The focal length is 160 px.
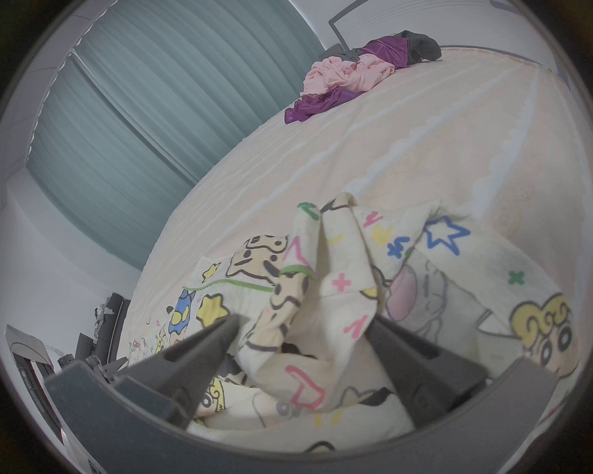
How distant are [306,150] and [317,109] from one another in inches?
7.63

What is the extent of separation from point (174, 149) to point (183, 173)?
0.242m

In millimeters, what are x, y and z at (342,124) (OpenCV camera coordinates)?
(66, -166, 196)

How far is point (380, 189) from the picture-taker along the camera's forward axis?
100 millimetres

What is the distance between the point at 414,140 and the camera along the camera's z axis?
10.5cm

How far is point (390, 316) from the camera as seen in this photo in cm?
6.1

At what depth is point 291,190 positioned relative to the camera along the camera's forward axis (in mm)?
161

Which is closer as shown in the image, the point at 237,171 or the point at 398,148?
the point at 398,148

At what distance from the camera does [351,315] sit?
0.063 meters

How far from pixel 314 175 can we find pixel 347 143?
0.057m

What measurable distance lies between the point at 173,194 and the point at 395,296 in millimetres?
1894

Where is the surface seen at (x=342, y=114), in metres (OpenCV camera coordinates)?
(0.077, -0.209, 0.222)

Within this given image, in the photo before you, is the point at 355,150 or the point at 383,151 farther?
the point at 355,150

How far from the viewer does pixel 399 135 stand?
4.68 inches

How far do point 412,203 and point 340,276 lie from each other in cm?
6.2

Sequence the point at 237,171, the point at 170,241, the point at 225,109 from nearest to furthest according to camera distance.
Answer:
the point at 237,171 < the point at 170,241 < the point at 225,109

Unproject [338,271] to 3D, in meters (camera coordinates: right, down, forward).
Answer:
(0.020, 0.016, 0.074)

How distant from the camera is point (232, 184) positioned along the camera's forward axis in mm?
318

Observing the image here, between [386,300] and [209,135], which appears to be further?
[209,135]

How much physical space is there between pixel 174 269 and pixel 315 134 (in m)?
0.347

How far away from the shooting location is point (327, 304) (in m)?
0.070

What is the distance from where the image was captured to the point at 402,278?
63mm

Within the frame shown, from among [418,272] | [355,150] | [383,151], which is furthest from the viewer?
[355,150]
